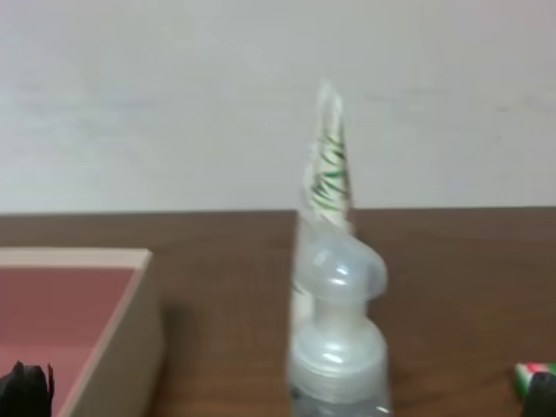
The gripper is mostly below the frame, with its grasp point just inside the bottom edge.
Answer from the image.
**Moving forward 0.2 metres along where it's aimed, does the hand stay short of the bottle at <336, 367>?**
Nope

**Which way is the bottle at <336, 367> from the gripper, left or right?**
That's right.

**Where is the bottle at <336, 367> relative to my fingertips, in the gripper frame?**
Go 0.020 metres to the right, 0.055 metres down and 0.078 metres forward.

